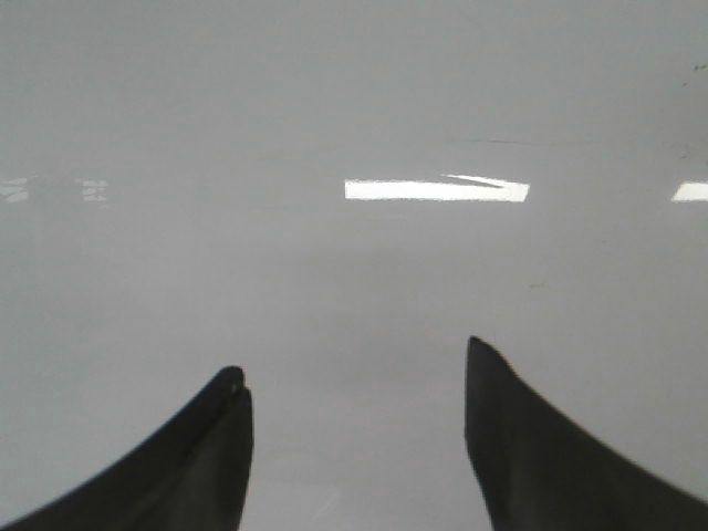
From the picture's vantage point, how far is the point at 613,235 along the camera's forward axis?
0.37 meters

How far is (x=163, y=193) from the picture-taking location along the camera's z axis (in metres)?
0.40

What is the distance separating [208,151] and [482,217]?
0.20 metres

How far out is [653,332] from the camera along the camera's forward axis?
0.37 meters

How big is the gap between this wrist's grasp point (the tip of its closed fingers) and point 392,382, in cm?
28.4

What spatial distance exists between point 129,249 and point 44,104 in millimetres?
121

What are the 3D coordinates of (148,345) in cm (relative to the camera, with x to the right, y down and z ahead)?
(-15.0, 6.9, 40.7)

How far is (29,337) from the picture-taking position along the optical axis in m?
0.41

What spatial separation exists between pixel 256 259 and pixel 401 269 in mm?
105

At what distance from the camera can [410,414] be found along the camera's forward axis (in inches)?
15.49

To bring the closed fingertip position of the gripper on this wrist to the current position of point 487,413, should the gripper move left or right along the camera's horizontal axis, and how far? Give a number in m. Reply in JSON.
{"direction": "right", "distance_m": 0.022}

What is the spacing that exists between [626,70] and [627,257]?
12.4cm

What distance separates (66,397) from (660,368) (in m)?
0.43

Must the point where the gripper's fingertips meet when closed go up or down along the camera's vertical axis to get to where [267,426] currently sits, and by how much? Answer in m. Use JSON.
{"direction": "down", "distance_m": 0.096}

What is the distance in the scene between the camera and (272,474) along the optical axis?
407 mm

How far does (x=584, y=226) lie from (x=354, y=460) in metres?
0.23

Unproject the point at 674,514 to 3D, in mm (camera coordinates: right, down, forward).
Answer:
(36, 30, 62)

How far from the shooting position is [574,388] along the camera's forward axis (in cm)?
38.2

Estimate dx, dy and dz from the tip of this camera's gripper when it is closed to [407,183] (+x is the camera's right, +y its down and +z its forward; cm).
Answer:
(3.7, -8.1, 26.6)

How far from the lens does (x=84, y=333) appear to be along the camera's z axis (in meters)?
0.41

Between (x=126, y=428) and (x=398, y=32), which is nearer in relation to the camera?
(x=398, y=32)

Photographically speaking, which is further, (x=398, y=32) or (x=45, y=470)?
(x=45, y=470)

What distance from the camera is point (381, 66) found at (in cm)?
37.8

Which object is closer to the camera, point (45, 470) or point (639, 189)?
point (639, 189)

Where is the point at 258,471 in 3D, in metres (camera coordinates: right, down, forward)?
(-0.068, 0.163, 0.407)
